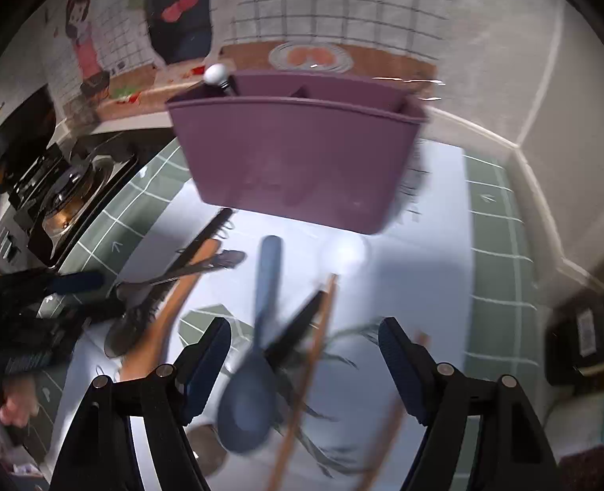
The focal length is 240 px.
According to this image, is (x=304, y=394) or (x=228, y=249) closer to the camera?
(x=304, y=394)

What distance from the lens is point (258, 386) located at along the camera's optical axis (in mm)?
122

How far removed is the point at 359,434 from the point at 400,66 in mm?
372

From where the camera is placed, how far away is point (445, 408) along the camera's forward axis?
4.8 centimetres

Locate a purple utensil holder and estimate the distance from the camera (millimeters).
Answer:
(298,154), 155 millimeters

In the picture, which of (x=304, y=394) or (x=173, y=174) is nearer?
(x=304, y=394)

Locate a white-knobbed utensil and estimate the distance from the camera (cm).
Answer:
[216, 75], 16.8 cm

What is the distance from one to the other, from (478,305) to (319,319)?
0.132 m

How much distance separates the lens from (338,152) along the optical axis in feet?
0.476

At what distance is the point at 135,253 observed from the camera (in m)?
0.196

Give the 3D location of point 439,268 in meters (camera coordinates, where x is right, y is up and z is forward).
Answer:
(0.114, -0.018, 0.179)

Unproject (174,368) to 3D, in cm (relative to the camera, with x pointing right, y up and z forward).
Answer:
(-4.3, -4.0, 6.5)

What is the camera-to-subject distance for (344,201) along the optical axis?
178 mm

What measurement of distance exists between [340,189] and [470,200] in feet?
0.529

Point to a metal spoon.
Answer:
[180, 276]

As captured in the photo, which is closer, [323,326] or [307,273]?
[323,326]

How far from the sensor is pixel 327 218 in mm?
198

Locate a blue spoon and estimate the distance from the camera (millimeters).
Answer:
[256,348], 147 millimeters

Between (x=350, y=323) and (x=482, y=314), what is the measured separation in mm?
112

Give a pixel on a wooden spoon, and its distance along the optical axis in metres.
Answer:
[172,304], 0.165 metres

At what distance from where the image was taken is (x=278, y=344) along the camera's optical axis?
15.1 cm

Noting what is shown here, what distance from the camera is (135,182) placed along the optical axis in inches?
9.37
